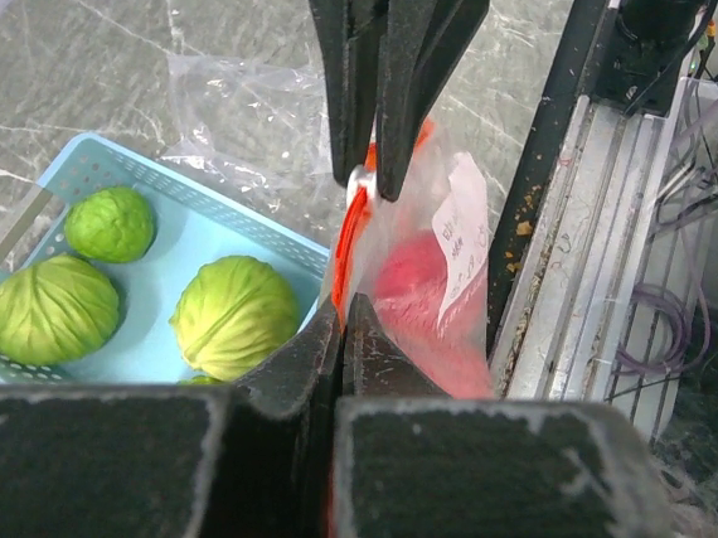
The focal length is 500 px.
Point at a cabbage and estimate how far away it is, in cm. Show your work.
Position in the image: (52, 313)
Endpoints: (30, 266), (70, 360)
Size in pixels = √((70 − 30)² + (360 − 266)²) = 102 px
True size ≈ 8.6 cm
Distance = focal length × true size / size in pixels = 500 × 8.6 / 102 = 42.2 cm
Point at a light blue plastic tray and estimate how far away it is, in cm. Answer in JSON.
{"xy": [203, 226], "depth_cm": 48.5}
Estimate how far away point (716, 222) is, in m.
0.926
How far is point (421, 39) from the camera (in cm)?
12.7
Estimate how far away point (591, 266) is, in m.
0.416
